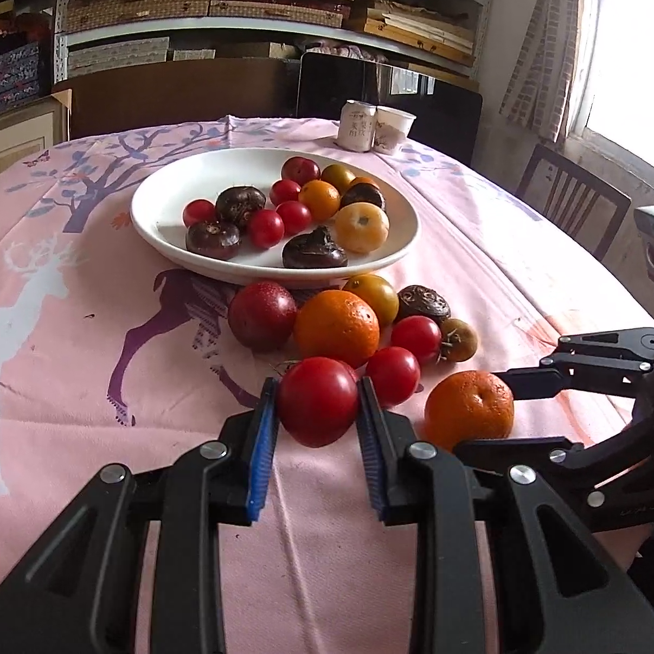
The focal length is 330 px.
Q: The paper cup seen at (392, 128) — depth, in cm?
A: 52.9
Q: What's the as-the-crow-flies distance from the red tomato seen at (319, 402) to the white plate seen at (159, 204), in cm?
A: 25.2
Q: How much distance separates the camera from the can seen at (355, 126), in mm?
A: 519
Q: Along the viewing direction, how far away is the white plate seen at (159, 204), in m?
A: 0.270
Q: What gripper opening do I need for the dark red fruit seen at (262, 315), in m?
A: 0.037
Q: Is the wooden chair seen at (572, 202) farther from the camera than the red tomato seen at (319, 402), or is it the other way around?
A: wooden chair
